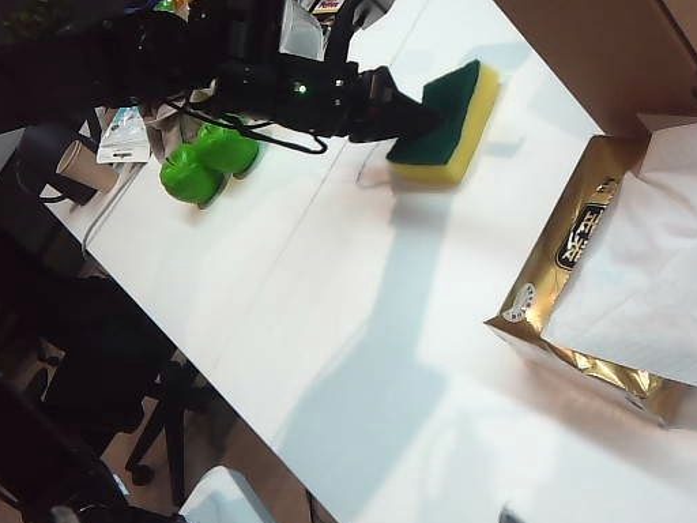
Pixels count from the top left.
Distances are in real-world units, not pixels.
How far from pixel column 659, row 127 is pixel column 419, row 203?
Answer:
~24.0cm
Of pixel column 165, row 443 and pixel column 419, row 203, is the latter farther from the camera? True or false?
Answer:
False
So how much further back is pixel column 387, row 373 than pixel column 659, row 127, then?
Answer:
~14.6cm
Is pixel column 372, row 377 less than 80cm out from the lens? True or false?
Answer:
True
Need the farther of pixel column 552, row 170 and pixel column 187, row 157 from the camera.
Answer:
Pixel column 187, row 157
